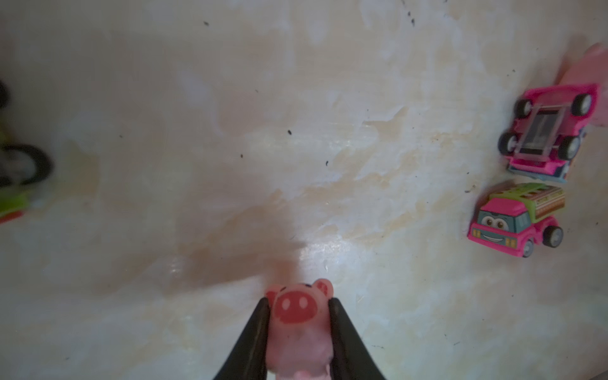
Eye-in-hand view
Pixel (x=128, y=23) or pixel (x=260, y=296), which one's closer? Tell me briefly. Comparing how far pixel (x=260, y=296) and pixel (x=128, y=23) are from the camera, the nearer is pixel (x=128, y=23).
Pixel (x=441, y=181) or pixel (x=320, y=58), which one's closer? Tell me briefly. Comparing how far pixel (x=320, y=58) and pixel (x=441, y=181) are from the camera, the nearer is pixel (x=320, y=58).
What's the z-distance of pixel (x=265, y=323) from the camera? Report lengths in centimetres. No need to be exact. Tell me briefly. Seen from the camera, pixel (x=265, y=323) lies at a depth of 8 centimeters.
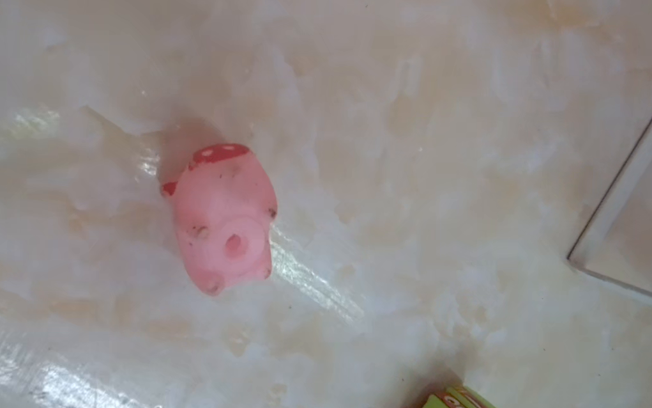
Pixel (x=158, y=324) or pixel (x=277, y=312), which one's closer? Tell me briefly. Comparing how far pixel (x=277, y=312) and pixel (x=158, y=324) are from the camera, the nearer is pixel (x=158, y=324).
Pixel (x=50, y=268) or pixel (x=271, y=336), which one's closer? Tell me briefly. Comparing how far pixel (x=271, y=336) and pixel (x=50, y=268) are from the camera, the nearer is pixel (x=50, y=268).
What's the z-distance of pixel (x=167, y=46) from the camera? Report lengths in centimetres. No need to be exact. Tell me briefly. Seen from the camera, pixel (x=167, y=46) lies at a depth of 13 centimeters.
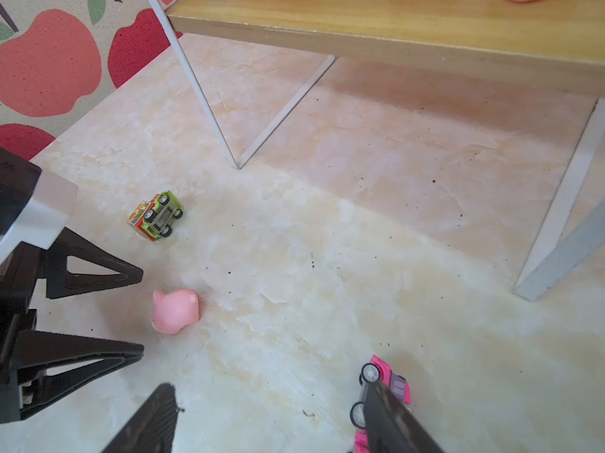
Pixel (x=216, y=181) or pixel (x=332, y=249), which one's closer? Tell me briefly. Comparing how far pixel (x=332, y=249) and pixel (x=216, y=181) are from the camera, the nearer is pixel (x=332, y=249).
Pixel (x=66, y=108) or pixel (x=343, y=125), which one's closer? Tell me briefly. Comparing how far pixel (x=343, y=125) and pixel (x=66, y=108) are from the camera, the nearer is pixel (x=343, y=125).
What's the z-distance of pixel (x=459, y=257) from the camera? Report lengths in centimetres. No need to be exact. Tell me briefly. Seen from the camera, pixel (x=459, y=257) lies at a depth of 25 centimeters.
